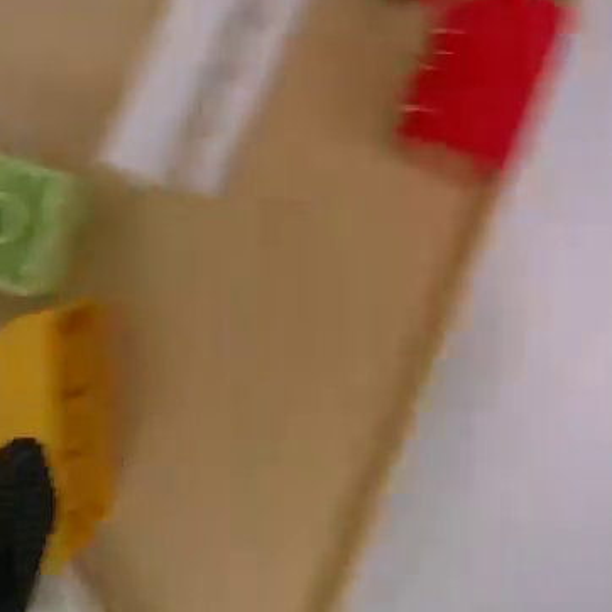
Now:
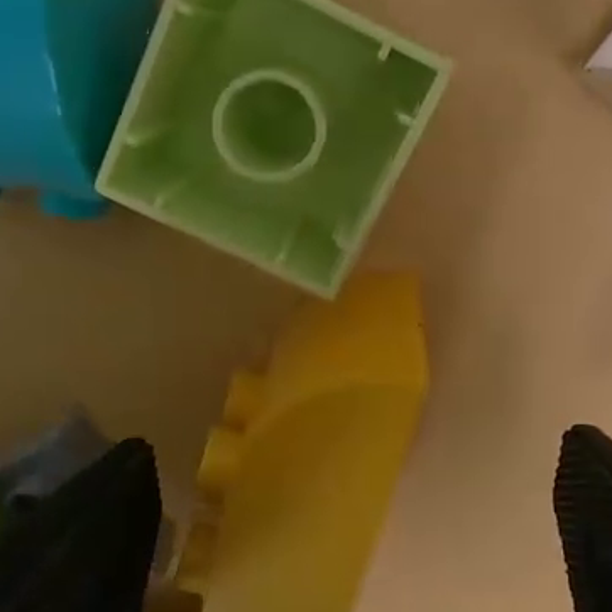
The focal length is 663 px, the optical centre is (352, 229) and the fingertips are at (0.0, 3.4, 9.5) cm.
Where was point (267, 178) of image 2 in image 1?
out of view
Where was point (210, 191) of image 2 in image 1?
out of view
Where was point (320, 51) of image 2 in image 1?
[15, 183]
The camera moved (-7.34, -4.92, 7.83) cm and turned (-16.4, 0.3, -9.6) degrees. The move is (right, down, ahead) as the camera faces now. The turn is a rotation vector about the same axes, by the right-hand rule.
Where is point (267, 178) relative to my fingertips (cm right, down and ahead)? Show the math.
In image 1: out of view, so can't triangulate
Depth ≈ 8.1 cm
Right of the camera = (x − centre x) × depth ÷ focal length = (267 − 352) × 8.1 ÷ 663 = -1.0 cm
Down from the camera = (y − centre y) × depth ÷ focal length = (178 − 229) × 8.1 ÷ 663 = -0.6 cm
Offset = (right, down, depth) − fingertips = (-1.0, -0.6, 8.1) − (0.0, 3.4, 9.5) = (-1.0, -4.0, -1.4) cm
Between the fingers? no
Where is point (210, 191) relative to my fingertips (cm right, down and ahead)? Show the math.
In image 1: out of view, so can't triangulate
Depth ≈ 8.7 cm
Right of the camera = (x − centre x) × depth ÷ focal length = (210 − 352) × 8.7 ÷ 663 = -1.9 cm
Down from the camera = (y − centre y) × depth ÷ focal length = (191 − 229) × 8.7 ÷ 663 = -0.5 cm
Offset = (right, down, depth) − fingertips = (-1.9, -0.5, 8.7) − (0.0, 3.4, 9.5) = (-1.9, -3.9, -0.8) cm
Between the fingers? no
